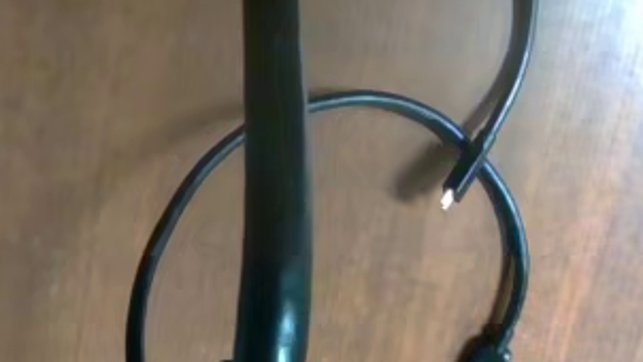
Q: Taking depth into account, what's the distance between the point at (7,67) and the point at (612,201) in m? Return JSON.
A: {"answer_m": 0.255}
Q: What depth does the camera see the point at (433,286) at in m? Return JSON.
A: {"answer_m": 0.302}
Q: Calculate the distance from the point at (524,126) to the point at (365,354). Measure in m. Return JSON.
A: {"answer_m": 0.119}
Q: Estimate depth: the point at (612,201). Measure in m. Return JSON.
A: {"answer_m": 0.296}
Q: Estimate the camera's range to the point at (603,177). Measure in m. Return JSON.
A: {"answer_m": 0.293}
